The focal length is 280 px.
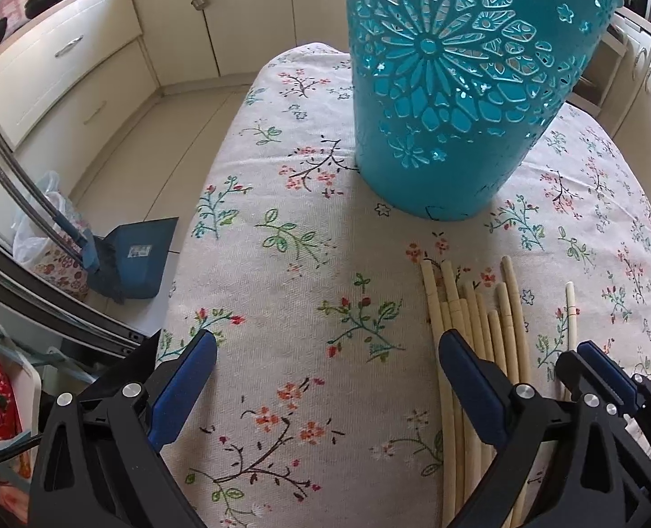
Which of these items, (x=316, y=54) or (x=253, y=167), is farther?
(x=316, y=54)

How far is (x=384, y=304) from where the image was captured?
13.0cm

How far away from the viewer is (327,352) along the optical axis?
0.393 ft

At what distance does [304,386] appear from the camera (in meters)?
0.113

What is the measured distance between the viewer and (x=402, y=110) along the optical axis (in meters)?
0.099

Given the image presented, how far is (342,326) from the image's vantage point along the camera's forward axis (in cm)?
12.5

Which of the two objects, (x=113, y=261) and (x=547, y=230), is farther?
(x=113, y=261)

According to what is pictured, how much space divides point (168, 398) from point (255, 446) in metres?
0.051

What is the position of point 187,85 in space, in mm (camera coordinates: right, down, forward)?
(-670, -855, 1007)

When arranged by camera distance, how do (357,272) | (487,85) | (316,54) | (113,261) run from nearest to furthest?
(487,85) → (357,272) → (316,54) → (113,261)

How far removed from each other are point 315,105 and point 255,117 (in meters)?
0.051

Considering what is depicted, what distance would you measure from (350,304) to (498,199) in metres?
0.127

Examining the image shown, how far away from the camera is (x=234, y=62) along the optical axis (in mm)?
898

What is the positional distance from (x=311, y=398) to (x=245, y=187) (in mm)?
126

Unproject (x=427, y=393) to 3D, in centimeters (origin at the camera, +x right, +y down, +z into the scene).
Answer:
(4.6, 5.9, 11.0)

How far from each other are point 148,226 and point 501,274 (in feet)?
2.702

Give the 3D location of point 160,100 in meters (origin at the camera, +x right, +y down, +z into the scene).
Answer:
(-0.842, -0.822, 1.041)

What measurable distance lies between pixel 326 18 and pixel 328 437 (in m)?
1.109

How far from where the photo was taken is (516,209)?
6.12 inches

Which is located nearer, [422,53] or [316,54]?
[422,53]

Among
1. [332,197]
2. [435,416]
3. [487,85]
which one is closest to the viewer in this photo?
[487,85]

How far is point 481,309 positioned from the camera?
0.413ft

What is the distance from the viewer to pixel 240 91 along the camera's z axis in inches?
39.25
